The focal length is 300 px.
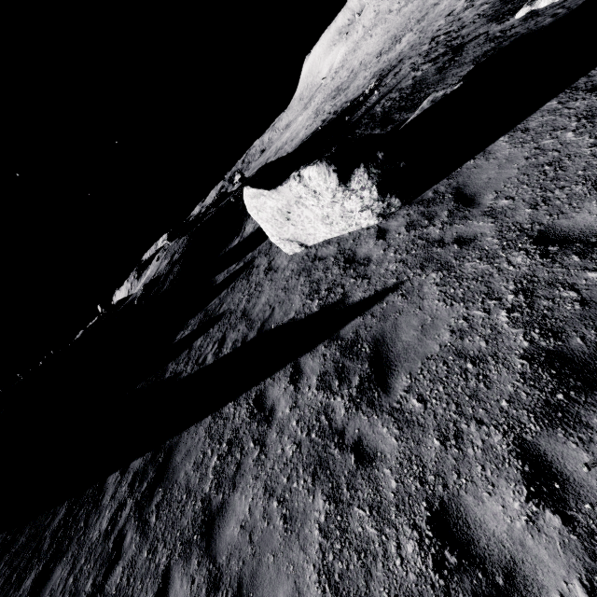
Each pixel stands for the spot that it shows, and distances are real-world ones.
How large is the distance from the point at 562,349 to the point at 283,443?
423cm

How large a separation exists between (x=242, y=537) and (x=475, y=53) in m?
18.0

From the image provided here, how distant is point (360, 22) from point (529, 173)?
287 feet

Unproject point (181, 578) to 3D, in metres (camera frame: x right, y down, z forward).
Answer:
(-1.88, 4.50, 4.79)

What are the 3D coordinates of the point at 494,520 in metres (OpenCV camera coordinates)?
(1.88, 2.13, 2.86)

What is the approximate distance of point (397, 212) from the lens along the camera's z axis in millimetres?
7750

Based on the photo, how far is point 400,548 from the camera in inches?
126

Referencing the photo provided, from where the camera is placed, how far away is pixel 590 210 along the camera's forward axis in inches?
168

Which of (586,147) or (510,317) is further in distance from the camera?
(586,147)

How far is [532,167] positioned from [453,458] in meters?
5.45

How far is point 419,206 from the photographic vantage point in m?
7.25

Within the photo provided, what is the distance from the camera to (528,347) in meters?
3.64

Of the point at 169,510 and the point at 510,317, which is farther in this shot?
the point at 169,510

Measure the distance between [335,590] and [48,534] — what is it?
9.59 m

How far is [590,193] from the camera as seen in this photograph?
4.44m

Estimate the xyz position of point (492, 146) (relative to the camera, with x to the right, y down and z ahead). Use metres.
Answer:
(4.45, -3.48, 6.86)

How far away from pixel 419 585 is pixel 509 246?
15.2ft

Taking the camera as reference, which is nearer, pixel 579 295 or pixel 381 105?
pixel 579 295

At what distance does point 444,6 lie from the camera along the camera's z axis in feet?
90.5

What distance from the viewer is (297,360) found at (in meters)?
6.46

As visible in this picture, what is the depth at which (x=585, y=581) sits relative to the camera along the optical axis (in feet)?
7.59

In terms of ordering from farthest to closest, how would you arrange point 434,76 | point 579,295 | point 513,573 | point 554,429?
point 434,76 → point 579,295 → point 554,429 → point 513,573

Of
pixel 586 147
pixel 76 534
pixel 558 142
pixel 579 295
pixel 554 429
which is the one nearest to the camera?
pixel 554 429
